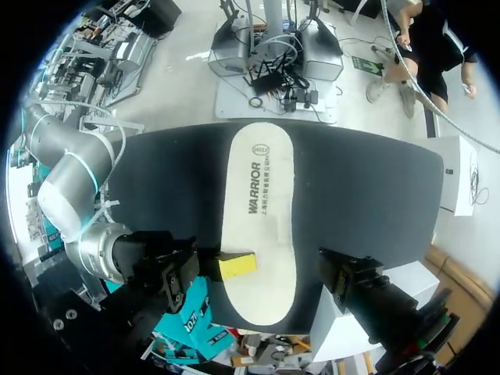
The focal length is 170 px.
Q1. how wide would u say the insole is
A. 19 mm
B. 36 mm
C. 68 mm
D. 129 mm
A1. C.

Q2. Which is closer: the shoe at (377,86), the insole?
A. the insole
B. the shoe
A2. A.

